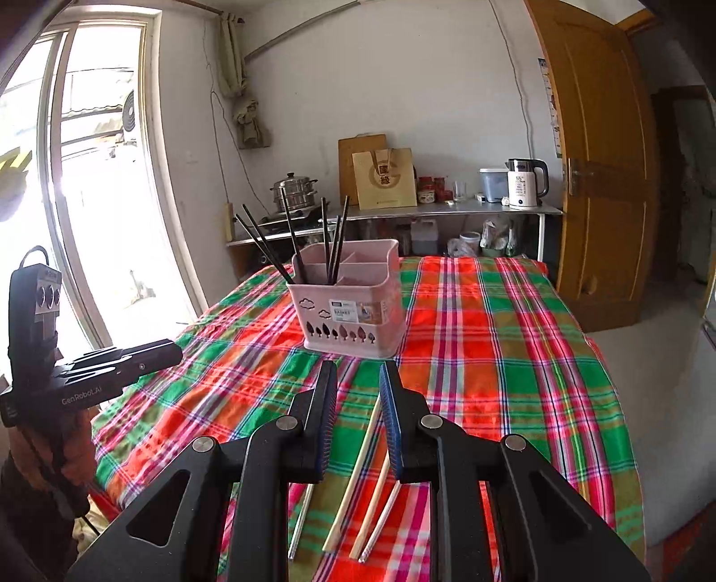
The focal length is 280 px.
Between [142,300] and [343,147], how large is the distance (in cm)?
347.3

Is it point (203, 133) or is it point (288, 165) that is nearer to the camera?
point (203, 133)

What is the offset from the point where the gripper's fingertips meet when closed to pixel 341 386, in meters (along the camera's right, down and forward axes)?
(-0.019, 0.072, 0.206)

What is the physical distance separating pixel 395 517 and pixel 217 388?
0.302m

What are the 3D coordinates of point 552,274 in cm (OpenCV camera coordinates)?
(102.8, -13.7, 116.6)

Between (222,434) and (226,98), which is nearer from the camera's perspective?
(222,434)

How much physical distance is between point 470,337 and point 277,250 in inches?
57.44

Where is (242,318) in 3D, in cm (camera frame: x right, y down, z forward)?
(-23.7, 3.9, 54.3)

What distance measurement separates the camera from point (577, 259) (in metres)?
1.065

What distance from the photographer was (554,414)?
0.730 feet

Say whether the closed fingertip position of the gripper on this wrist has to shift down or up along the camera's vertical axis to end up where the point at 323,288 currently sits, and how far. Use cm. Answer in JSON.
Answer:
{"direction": "up", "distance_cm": 5.1}

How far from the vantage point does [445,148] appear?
1401 millimetres

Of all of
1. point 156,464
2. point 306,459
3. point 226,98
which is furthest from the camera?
point 226,98

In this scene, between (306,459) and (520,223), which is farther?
(520,223)

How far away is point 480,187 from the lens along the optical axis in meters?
1.437

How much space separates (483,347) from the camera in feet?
1.145

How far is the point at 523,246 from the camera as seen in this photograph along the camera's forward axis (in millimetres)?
1397

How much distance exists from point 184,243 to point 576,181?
2.022m

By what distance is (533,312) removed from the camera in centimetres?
39.7

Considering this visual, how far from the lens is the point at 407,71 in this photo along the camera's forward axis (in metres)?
1.221

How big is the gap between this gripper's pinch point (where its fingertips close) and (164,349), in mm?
161

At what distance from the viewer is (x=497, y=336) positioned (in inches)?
14.22

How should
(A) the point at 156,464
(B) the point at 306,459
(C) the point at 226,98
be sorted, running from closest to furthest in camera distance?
(B) the point at 306,459 → (A) the point at 156,464 → (C) the point at 226,98

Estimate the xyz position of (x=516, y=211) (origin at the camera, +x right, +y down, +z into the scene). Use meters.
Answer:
(0.715, -0.399, 1.034)

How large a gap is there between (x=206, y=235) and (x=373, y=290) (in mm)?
1434

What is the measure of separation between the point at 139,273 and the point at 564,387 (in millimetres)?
4280

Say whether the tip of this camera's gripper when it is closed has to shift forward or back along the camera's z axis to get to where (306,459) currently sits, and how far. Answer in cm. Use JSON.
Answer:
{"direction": "back", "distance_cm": 6.3}
